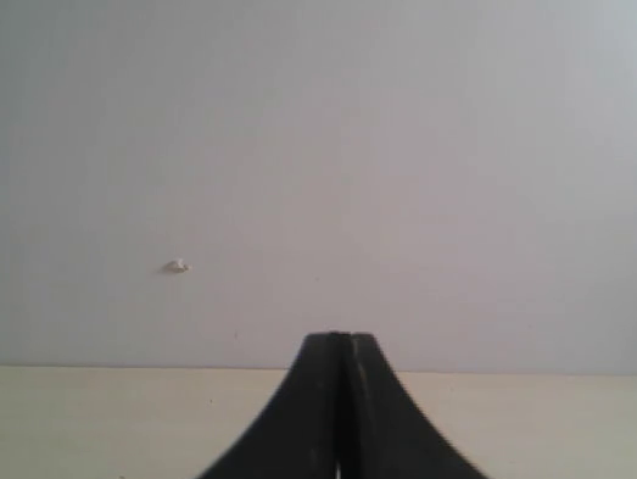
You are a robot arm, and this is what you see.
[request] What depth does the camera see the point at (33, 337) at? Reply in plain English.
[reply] It's 0.67 metres away.
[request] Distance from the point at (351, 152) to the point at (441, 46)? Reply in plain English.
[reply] 0.15 metres
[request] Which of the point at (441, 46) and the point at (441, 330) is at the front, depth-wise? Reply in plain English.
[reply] Going with the point at (441, 46).
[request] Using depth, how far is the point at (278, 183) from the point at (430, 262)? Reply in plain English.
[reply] Best guess: 0.21 metres.
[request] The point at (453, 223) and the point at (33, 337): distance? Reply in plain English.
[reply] My estimate is 0.49 metres.
